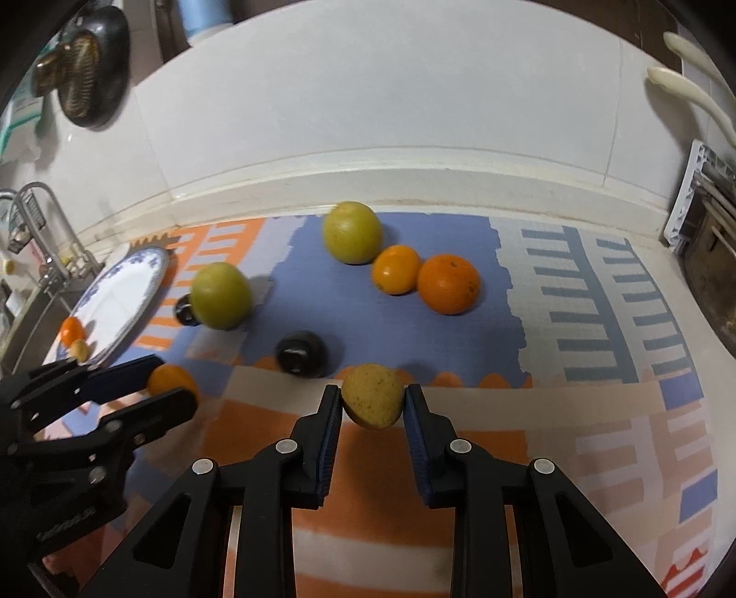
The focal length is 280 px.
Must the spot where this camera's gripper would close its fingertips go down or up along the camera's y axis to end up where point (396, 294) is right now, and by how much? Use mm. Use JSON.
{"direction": "up", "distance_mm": 52}

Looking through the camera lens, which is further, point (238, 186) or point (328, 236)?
point (238, 186)

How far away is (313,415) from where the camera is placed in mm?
96

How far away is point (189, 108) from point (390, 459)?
0.410 meters

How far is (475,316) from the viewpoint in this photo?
18.2 centimetres

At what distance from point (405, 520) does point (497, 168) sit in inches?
12.10

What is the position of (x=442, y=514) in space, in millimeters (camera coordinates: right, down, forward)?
(33, 92, 106)

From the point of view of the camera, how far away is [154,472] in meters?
0.122

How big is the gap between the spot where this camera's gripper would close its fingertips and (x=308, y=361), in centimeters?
4.3

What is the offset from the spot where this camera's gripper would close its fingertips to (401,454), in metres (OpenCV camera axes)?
(0.013, 0.032, 0.000)

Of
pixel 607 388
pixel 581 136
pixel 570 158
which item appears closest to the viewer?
pixel 607 388

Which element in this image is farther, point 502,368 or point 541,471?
point 502,368

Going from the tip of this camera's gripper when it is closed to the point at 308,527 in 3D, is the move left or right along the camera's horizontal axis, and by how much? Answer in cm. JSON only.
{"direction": "left", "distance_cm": 3.2}

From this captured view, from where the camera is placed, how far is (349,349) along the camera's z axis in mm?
175

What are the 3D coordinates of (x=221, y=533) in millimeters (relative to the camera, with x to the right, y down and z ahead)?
(-39, 56, 50)

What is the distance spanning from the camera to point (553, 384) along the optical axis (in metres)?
0.142

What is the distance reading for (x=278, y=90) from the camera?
0.701 ft

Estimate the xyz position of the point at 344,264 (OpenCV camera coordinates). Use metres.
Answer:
(-0.023, -0.043, 0.230)

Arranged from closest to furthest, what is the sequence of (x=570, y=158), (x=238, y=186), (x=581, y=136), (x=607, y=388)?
(x=607, y=388) < (x=581, y=136) < (x=570, y=158) < (x=238, y=186)

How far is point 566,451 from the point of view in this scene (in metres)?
0.114

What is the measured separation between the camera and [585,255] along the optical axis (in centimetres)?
21.1

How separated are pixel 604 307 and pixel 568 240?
3.29 inches

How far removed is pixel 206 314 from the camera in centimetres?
17.5

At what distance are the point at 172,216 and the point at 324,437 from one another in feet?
1.410

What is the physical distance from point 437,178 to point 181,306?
26.8 cm

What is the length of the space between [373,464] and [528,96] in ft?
1.084

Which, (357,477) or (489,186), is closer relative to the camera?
(357,477)
